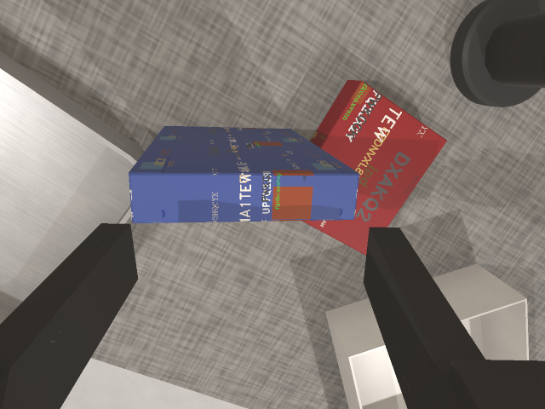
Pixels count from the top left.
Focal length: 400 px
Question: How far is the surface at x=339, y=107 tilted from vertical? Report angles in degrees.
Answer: 0 degrees

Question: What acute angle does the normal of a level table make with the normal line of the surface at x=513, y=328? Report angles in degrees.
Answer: 90 degrees

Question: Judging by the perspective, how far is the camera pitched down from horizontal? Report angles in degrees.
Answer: 70 degrees

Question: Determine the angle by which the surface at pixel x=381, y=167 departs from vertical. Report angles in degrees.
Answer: 90 degrees

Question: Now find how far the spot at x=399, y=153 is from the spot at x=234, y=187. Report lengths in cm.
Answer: 19.1 cm

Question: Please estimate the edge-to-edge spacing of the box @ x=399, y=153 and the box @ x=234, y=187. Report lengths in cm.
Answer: 0.9 cm

